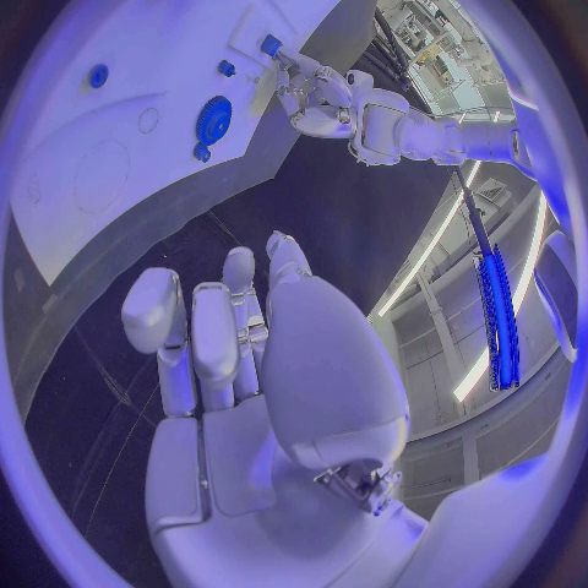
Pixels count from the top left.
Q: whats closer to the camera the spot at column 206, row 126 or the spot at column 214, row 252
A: the spot at column 206, row 126
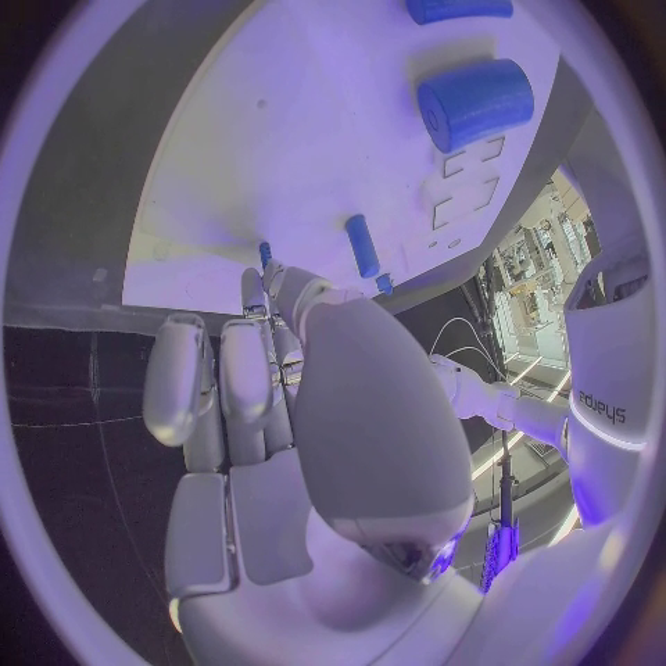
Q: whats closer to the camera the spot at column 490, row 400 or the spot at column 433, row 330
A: the spot at column 490, row 400
